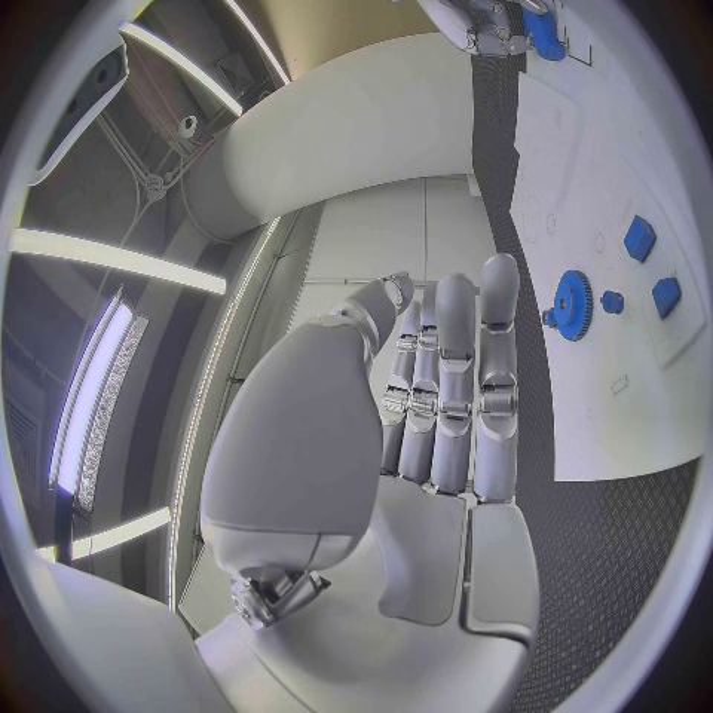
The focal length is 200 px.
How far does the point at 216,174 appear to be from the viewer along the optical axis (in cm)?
101.7

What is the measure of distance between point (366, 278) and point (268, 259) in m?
1.129

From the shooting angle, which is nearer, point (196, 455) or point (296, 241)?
point (196, 455)

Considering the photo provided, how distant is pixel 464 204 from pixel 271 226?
5.707 ft

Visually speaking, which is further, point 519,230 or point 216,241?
point 216,241

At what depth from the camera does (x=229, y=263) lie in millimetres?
1471

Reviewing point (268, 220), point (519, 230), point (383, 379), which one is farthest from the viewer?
point (268, 220)

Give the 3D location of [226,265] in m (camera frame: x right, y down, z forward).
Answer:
(-1.181, -0.653, 1.477)

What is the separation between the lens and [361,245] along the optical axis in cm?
136.3

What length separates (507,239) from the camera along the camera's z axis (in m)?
0.387

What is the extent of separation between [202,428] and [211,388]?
25.8 cm

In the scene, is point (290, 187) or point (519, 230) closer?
point (519, 230)

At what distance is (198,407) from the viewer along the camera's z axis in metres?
1.187

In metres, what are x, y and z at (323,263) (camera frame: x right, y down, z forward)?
(-0.272, -0.552, 1.403)

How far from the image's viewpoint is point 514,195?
295 millimetres

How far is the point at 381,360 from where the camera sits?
101.7 cm

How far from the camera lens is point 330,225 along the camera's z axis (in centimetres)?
153.2

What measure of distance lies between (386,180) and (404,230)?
322 mm

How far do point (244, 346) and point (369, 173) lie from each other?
1.476m

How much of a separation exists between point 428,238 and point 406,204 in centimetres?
37.5

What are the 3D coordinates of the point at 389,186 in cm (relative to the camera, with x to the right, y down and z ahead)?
(26.4, -120.7, 151.7)

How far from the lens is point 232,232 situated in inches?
57.88

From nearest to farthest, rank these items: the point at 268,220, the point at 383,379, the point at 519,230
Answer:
1. the point at 519,230
2. the point at 383,379
3. the point at 268,220
